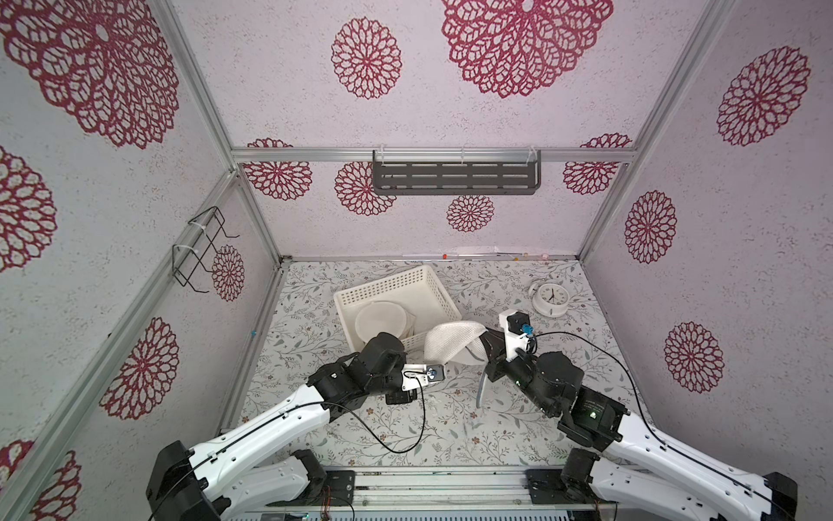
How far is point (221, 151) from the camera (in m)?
0.911
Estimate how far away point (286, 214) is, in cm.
112.3
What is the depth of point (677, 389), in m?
0.840
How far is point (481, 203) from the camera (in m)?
1.128
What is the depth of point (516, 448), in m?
0.813
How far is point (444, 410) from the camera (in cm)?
87.7
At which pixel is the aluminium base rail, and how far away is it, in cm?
(492, 485), 77.3 cm
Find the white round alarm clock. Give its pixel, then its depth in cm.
(550, 299), 105.6 cm
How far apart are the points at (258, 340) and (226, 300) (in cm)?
15.9
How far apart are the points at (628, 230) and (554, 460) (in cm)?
73.5
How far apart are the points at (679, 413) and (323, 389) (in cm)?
88.6
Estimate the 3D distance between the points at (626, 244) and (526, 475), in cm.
76.7
